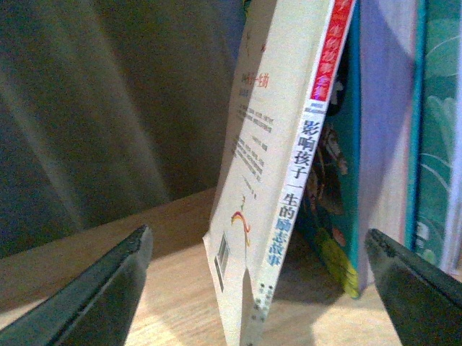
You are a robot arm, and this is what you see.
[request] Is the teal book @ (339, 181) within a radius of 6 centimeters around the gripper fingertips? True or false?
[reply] false
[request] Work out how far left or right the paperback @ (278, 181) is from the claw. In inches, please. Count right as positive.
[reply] 0.4
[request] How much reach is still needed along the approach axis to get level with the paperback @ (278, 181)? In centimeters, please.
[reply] 2.4
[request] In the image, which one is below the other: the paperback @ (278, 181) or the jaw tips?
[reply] the jaw tips
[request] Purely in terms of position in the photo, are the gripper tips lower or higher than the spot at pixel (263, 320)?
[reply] higher
